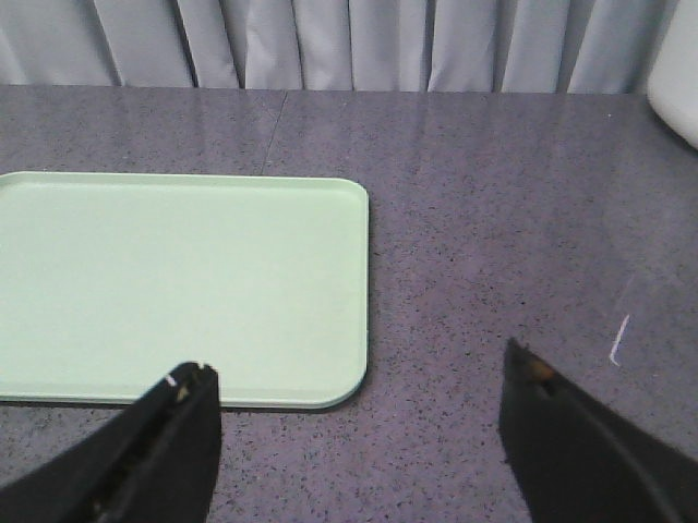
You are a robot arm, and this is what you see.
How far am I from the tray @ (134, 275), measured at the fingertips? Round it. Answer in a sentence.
Distance is 14 in.
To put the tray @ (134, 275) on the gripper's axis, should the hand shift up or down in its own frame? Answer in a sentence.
You'd move down.
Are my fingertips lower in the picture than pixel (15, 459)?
No.
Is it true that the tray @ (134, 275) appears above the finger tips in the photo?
Yes.
